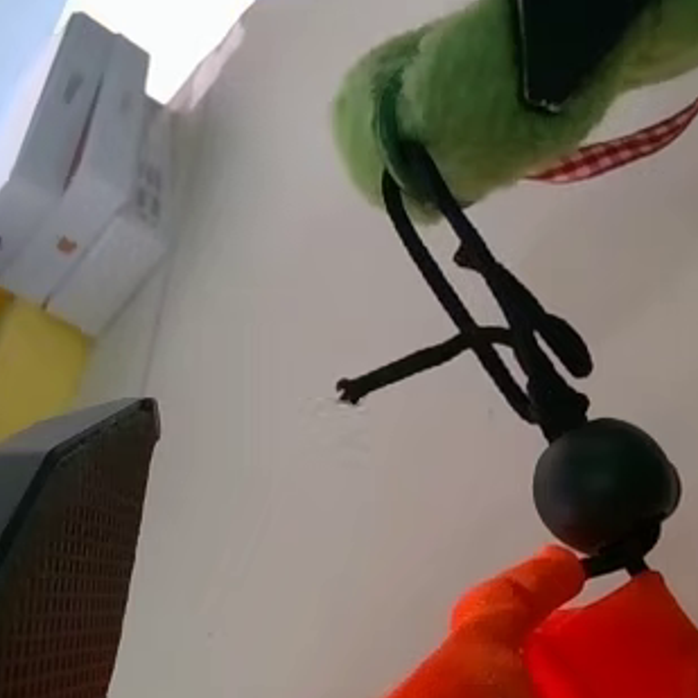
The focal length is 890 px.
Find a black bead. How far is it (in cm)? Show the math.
Pixel: (604, 486)
Opposite edges: (560, 541), (646, 434)
Size in the image = sqrt((646 - 560)^2 + (541 - 434)^2) = 137 px
Actual size ≈ 1.9 cm
Distance from the camera = focal length * actual size / size in the image = 890 * 1.9 / 137 = 12.3 cm
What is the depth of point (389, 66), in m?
0.136
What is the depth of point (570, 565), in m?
0.124
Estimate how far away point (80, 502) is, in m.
0.079
